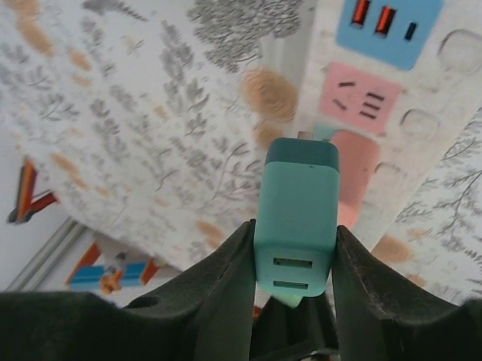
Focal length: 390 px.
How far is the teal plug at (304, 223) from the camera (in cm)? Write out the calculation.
Actual size: about 2.6 cm
Edges: (256, 218), (336, 227)
Apparent size = sqrt((336 - 256)^2 + (227 - 218)^2) = 81 px
Distance from the camera = focal length * actual size / apparent size = 390 * 2.6 / 81 = 12.5 cm
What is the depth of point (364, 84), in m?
0.17
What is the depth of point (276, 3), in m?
0.19
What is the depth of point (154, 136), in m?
0.34
